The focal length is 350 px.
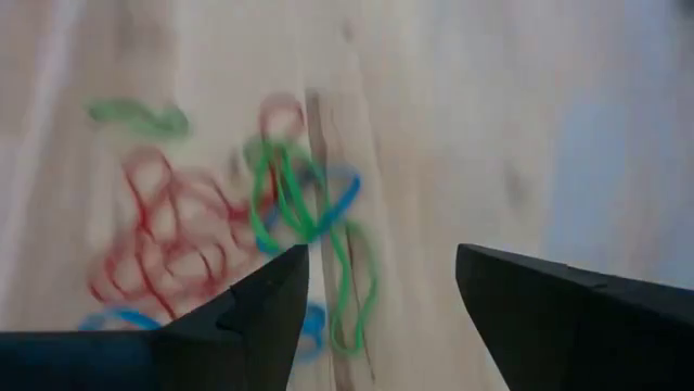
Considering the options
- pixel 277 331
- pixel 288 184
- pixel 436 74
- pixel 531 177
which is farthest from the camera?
pixel 436 74

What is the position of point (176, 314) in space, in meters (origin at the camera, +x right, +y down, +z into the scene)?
(-0.096, 0.064, 0.193)

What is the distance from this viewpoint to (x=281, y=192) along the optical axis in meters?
0.223

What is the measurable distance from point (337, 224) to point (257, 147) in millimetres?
75

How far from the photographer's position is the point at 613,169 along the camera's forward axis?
0.844 feet

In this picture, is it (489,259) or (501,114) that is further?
(501,114)

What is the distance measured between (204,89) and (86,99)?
0.077m

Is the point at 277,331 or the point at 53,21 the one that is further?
the point at 53,21

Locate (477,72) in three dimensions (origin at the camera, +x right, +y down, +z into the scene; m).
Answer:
(0.101, -0.099, 0.277)

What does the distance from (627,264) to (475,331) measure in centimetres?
11.9

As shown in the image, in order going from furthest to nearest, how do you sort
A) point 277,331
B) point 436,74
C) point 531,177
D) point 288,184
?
point 436,74
point 531,177
point 288,184
point 277,331

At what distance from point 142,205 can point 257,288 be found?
173mm

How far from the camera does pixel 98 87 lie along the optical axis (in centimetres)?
23.9

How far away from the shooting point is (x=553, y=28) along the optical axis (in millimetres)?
303

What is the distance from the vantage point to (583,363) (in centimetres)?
6.3

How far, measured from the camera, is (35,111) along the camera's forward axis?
22.9 cm

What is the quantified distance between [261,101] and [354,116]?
66 mm

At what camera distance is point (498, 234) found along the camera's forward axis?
0.230 metres

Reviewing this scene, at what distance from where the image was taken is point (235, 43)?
26.3cm

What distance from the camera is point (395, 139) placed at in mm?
247

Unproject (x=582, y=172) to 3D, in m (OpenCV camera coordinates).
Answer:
(0.170, -0.018, 0.254)

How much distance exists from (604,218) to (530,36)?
0.163 m

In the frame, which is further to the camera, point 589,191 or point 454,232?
point 589,191
